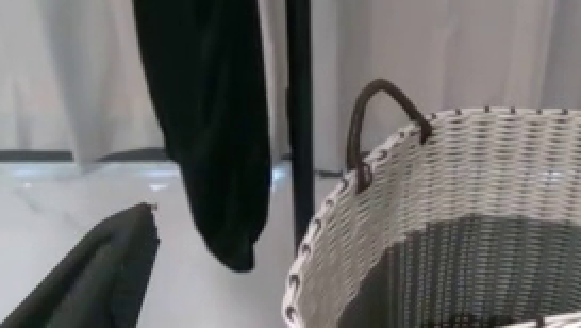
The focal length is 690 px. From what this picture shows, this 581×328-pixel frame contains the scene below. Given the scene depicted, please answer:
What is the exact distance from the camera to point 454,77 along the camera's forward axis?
1513mm

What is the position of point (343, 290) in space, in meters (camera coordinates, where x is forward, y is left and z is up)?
(0.672, -0.053, -0.126)

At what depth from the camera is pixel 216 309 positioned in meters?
1.172

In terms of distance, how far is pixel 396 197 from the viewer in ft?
2.509

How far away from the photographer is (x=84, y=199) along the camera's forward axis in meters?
1.498

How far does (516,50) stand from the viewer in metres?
1.465

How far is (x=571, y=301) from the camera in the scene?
871 mm

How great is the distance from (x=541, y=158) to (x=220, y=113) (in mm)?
417

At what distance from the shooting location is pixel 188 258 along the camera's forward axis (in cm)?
130.2

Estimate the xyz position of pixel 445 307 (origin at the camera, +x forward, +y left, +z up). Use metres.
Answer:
(0.895, -0.209, -0.193)

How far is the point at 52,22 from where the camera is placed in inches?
58.54

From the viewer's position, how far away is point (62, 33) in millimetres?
1504

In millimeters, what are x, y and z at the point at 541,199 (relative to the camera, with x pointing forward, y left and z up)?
(850, -320, -44)

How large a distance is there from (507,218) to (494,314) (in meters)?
0.142
